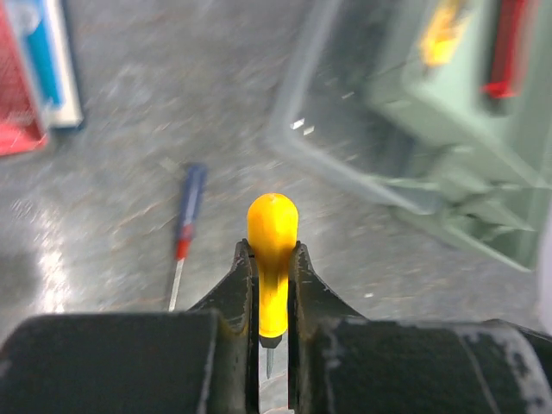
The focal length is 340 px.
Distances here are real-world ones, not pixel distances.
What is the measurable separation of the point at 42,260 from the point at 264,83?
303mm

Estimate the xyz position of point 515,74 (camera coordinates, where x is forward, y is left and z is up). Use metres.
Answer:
(0.285, -0.200, 0.114)

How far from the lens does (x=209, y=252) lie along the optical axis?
38.9 centimetres

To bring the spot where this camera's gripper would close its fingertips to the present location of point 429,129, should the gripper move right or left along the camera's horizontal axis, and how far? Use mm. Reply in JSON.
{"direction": "right", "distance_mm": 114}

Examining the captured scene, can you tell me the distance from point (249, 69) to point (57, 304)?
325mm

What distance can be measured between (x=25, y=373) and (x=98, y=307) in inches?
14.21

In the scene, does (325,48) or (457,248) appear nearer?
(325,48)

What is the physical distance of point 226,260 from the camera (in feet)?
1.308

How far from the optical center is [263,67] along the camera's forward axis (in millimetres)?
410

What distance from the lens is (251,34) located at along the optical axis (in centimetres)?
40.2

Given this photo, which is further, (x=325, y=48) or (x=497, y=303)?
(x=497, y=303)

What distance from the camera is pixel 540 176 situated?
0.923ft

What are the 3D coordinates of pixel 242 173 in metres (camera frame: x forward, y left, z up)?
(0.404, 0.046, 0.041)

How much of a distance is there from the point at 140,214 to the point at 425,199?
1.034 ft

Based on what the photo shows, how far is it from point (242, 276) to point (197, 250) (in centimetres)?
29.3

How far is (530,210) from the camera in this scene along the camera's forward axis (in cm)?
39.7

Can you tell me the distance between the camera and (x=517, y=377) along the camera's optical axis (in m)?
0.031

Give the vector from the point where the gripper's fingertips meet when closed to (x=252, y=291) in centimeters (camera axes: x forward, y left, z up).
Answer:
(-5.4, 0.6, -0.4)

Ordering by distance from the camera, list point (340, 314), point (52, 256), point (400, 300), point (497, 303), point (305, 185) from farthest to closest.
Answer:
point (497, 303) → point (400, 300) → point (305, 185) → point (52, 256) → point (340, 314)

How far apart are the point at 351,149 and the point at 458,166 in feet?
0.633

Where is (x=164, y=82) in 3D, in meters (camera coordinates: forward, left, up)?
(0.361, 0.125, 0.135)

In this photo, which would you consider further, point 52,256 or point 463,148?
point 52,256

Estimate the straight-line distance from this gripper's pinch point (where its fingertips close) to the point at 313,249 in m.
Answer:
0.308

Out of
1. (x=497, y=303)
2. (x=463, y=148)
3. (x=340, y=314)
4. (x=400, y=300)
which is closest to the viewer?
(x=340, y=314)

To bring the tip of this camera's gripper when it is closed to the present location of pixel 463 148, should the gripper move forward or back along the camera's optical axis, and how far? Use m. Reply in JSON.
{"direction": "forward", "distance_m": 0.109}

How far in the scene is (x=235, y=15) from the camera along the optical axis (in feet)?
1.286

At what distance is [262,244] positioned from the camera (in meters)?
0.125
